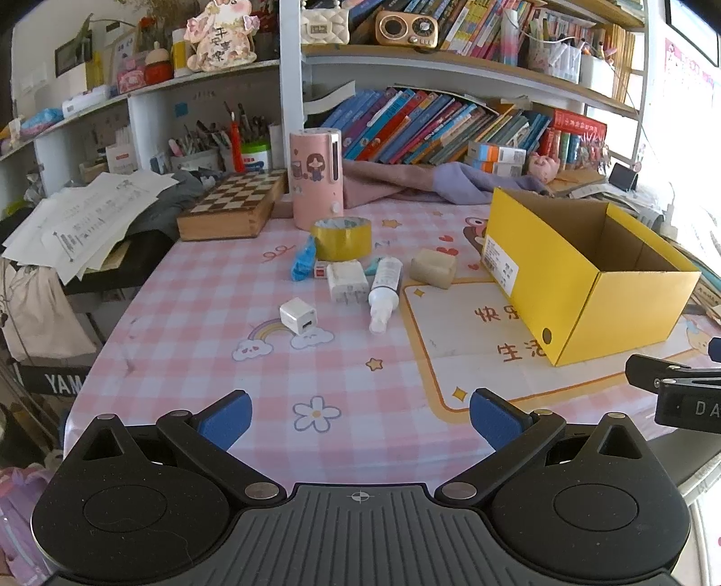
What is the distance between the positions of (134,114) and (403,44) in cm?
66.5

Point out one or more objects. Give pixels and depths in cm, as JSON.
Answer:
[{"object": "white cube charger", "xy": [298, 316], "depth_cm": 34.4}, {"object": "white plug adapter", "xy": [347, 281], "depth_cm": 39.3}, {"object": "pink cylinder", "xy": [316, 178], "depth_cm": 49.9}, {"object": "beige block", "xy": [433, 267], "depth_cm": 41.9}, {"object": "wooden chess box", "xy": [235, 205], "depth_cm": 53.0}, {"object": "yellow tape roll", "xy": [343, 238], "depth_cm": 43.6}]

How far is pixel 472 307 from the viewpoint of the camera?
0.40 metres

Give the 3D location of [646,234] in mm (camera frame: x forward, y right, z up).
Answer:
(362, 430, 116)

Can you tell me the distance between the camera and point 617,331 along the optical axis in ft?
0.98

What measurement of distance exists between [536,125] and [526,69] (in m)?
0.20

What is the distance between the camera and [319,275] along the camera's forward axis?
1.442 ft

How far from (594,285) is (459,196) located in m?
0.48

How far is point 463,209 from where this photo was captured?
658 millimetres

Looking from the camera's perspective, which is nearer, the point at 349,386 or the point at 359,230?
the point at 349,386

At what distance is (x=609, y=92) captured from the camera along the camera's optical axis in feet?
1.86

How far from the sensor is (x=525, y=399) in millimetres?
288

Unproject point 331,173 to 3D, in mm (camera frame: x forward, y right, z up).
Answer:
(499, -48, 217)

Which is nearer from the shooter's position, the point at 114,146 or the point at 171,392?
the point at 171,392

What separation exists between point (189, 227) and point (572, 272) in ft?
1.87

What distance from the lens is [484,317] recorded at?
1.255 feet

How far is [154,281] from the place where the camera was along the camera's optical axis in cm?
43.7
